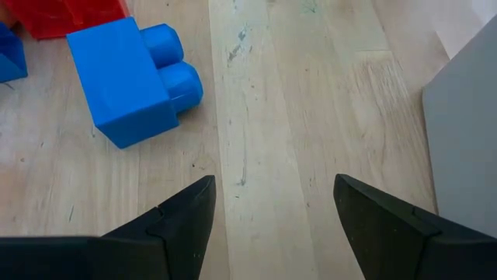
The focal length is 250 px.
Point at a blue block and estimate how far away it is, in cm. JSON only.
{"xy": [142, 85], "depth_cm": 13.3}
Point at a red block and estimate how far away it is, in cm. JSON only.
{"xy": [50, 18], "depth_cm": 16.3}
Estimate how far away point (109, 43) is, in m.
0.141
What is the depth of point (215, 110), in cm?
16.6
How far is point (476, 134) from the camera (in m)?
0.125
